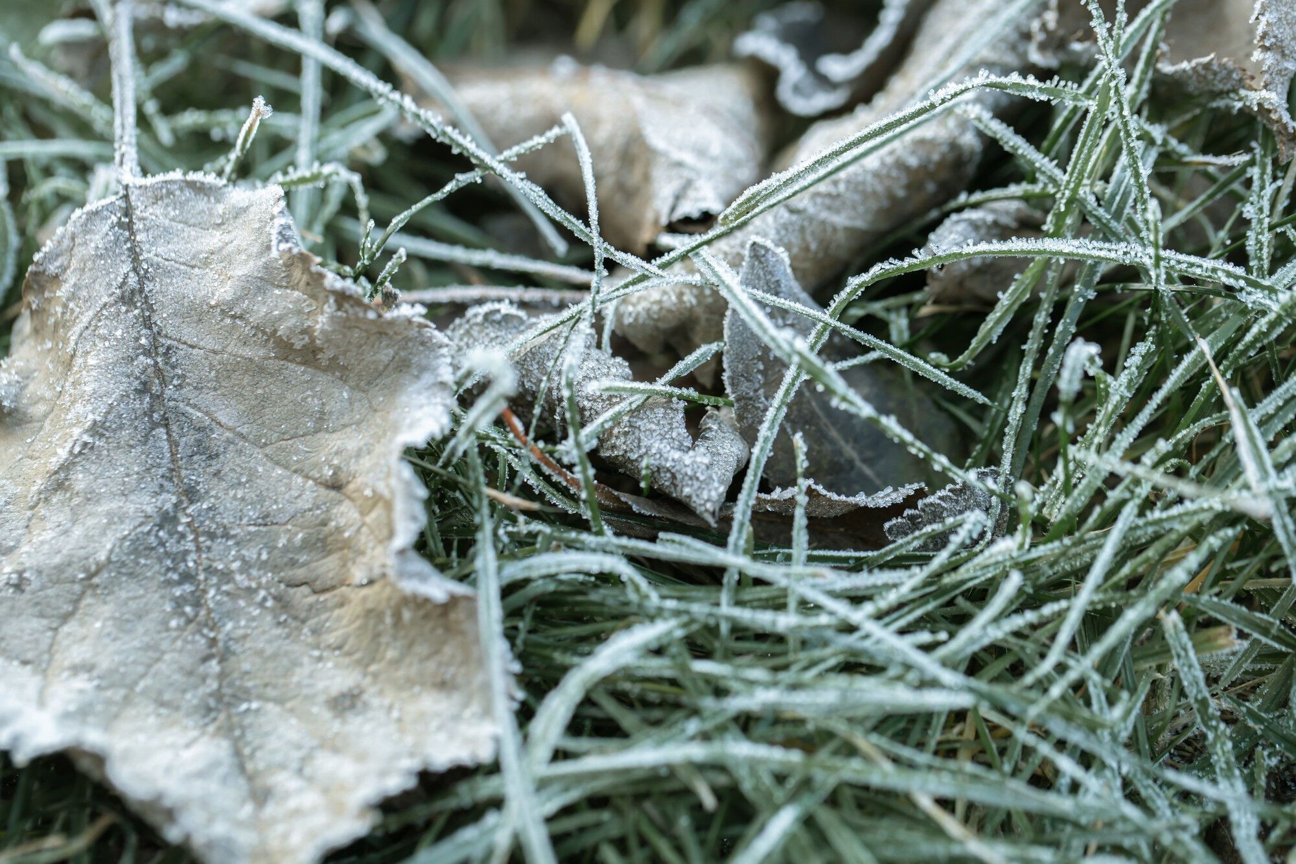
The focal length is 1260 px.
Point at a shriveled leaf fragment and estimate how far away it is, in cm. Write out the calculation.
Pixel: (631, 137)
Edge pixels: (460, 100), (761, 163)
Apparent size = sqrt((761 - 460)^2 + (163 - 100)^2) = 308 px
Physical size: about 4.5 cm
Depth = focal length * physical size / apparent size = 1260 * 4.5 / 308 = 18.4 cm
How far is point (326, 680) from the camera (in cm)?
12.0
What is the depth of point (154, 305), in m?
0.14
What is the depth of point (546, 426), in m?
0.15
